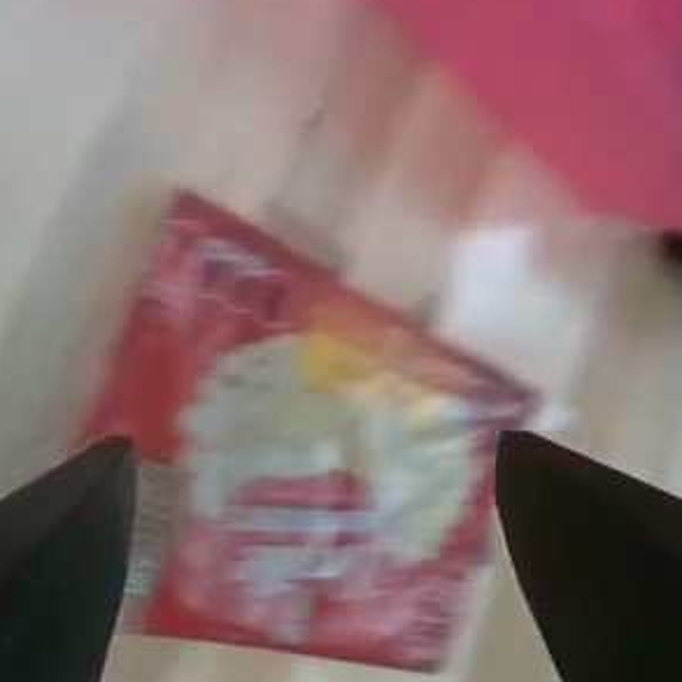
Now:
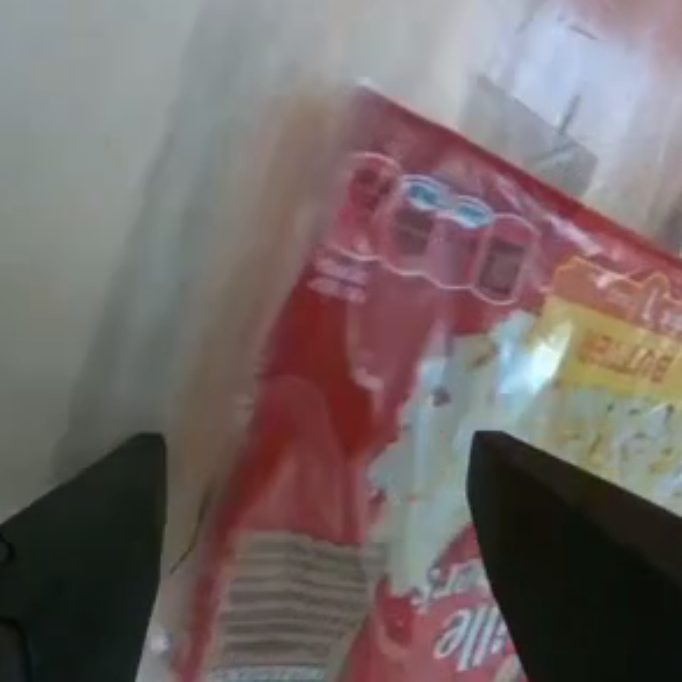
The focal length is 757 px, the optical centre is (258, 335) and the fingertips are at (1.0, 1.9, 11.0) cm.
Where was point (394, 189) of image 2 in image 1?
[201, 244]
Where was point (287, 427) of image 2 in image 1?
[124, 383]
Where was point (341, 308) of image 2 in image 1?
[161, 311]
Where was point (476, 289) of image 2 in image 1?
[256, 314]
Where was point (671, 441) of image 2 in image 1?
[419, 449]
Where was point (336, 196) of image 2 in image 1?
[163, 242]
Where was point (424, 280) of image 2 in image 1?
[220, 302]
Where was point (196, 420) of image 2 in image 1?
[68, 376]
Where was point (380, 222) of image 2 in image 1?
[188, 257]
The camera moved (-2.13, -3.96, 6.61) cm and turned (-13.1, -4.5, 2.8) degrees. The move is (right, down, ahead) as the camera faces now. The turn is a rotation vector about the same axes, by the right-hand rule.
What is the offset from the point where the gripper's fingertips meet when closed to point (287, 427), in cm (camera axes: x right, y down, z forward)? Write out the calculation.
Match in image 1: (124, 383)
Lens distortion: small
Without the rotation = (124, 383) rotated by (13.1, 4.5, -2.8) degrees = (182, 214)
Parallax in y = 214 - 427 = -213 px
Pixels from centre = 214 - 335 = -121 px
Depth = (focal length × move down - pixels from centre × move ahead) / parallax = (757 × (-3.96) - (-121) × 6.61) / (-213) = (-2997.72 - (-799.81)) / (-213) = -2197.91 / (-213) = 10.3 cm
Right of the camera = (x - centre x) × depth / focal length = (287 - 258) × 10.3 / 757 = 0.4 cm
Down from the camera = (y - centre y) × depth / focal length = (427 - 335) × 10.3 / 757 = 1.3 cm
Offset = (right, down, depth) - fingertips = (0.4, 1.3, 10.3) - (1.0, 1.9, 11.0) = (-0.6, -0.6, -0.7) cm
Would the fingertips close on that exact spot? yes
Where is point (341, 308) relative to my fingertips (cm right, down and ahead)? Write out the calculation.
Match in image 1: (161, 311)
Lens distortion: small
Without the rotation = (161, 311) rotated by (13.1, 4.5, -2.8) degrees = (214, 138)
Parallax in y = 138 - 308 = -170 px
Pixels from centre = 138 - 335 = -197 px
Depth = (focal length × move down - pixels from centre × move ahead) / parallax = (757 × (-3.96) - (-197) × 6.61) / (-170) = (-2997.72 - (-1302.17)) / (-170) = -1695.55 / (-170) = 10.0 cm
Right of the camera = (x - centre x) × depth / focal length = (341 - 258) × 10.0 / 757 = 1.1 cm
Down from the camera = (y - centre y) × depth / focal length = (308 - 335) × 10.0 / 757 = -0.4 cm
Offset = (right, down, depth) - fingertips = (1.1, -0.4, 10.0) - (1.0, 1.9, 11.0) = (0.1, -2.3, -1.0) cm
Would the fingertips close on that exact spot? no
